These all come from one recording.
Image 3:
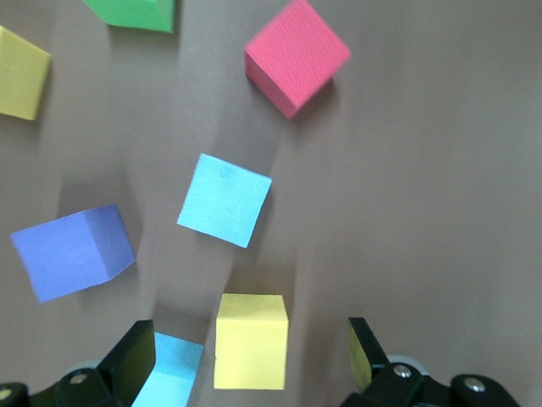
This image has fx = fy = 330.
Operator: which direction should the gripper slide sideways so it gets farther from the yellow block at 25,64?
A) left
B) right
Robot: B
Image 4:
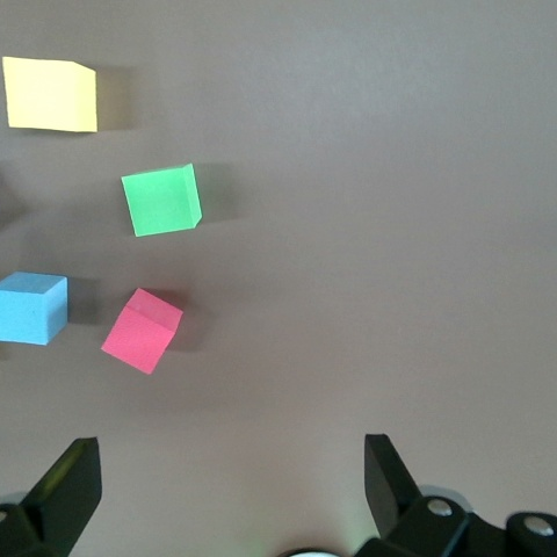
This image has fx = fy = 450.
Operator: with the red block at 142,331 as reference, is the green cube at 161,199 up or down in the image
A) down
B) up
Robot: B
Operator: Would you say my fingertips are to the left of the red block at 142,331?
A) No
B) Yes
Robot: A
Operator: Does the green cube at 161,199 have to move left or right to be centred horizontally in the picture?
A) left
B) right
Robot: B
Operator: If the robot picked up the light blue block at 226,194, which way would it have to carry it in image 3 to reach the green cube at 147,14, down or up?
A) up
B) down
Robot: A
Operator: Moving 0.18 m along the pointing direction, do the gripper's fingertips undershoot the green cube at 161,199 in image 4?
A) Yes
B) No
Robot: A
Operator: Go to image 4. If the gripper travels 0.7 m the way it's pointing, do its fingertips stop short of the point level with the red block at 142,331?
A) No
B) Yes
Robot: A
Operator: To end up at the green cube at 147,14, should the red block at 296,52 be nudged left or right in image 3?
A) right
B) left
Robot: B
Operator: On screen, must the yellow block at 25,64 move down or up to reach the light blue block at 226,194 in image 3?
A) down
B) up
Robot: A
